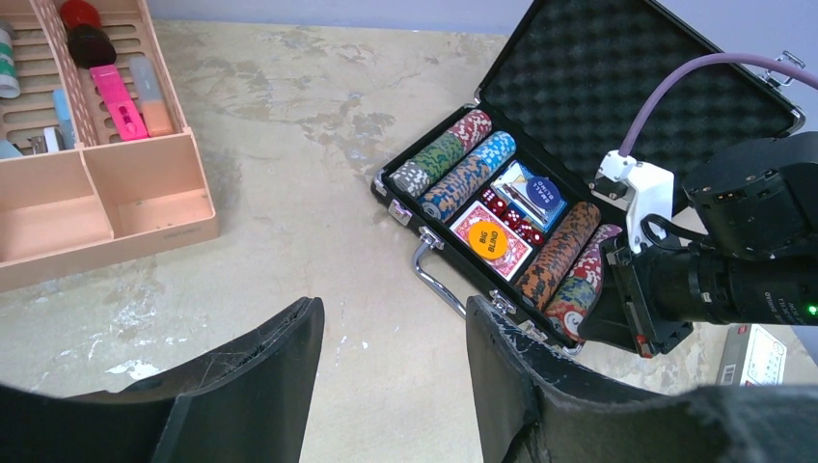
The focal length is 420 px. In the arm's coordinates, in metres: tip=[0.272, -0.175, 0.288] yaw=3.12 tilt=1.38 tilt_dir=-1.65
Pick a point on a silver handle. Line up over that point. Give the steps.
Silver handle: at (430, 241)
Where the gripper would land: (319, 413)
Error right in the picture ≈ 0.097 m
Error up in the picture ≈ 0.175 m
Picture right, in the arm's axes = (cos(yaw), sin(yaw)) = (cos(3.12), sin(3.12)) = (-1.000, 0.022)
Picture up, in the arm's axes = (-sin(yaw), cos(yaw)) = (-0.022, -1.000)
Move = error right × picture right + error up × picture up = 0.097 × (-1.000, 0.022) + 0.175 × (-0.022, -1.000) = (-0.101, -0.173) m
New position = tip + move = (0.272, -0.175) + (-0.101, -0.173) = (0.171, -0.348) m
Length of the move = √((-0.101)² + (-0.173)²) = 0.200 m
Lined up already (within 0.02 m)? 0.200 ≥ 0.02, so no
